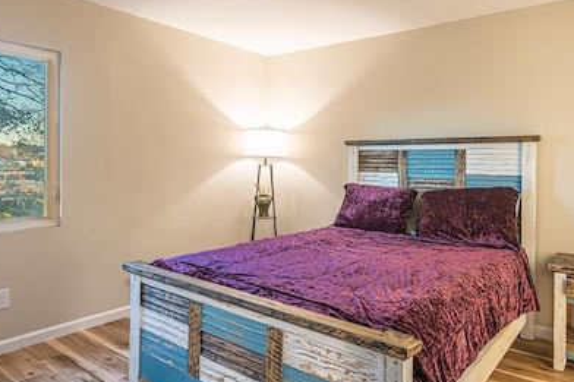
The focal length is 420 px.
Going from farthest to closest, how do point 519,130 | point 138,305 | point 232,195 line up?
point 232,195, point 519,130, point 138,305

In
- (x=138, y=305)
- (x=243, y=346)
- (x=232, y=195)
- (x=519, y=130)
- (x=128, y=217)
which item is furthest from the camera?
(x=232, y=195)

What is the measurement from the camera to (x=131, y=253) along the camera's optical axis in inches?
140

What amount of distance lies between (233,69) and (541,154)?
2880 millimetres

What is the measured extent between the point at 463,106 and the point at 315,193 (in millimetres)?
1668

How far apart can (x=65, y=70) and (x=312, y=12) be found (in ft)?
5.97

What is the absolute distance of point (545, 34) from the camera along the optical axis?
9.05ft

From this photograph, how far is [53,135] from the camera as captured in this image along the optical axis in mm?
3101

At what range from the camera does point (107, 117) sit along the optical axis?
332 centimetres

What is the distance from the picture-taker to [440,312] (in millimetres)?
1670

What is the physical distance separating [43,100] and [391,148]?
264 centimetres

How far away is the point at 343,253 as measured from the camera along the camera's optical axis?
257 cm

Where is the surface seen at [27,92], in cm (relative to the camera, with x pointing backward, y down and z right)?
(-301, -67, -173)

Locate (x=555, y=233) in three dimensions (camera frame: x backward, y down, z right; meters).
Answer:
(-2.78, 0.30, 1.88)

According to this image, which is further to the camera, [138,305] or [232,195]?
[232,195]

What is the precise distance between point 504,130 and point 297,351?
2328 mm

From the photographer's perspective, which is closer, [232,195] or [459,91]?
[459,91]

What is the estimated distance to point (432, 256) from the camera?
243 cm

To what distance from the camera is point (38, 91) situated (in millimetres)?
3056

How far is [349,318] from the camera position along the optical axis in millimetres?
1561

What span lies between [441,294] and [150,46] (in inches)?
118

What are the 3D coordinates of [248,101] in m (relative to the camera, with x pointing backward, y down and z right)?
(-4.39, -0.94, -0.38)

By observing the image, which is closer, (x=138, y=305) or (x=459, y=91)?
(x=138, y=305)
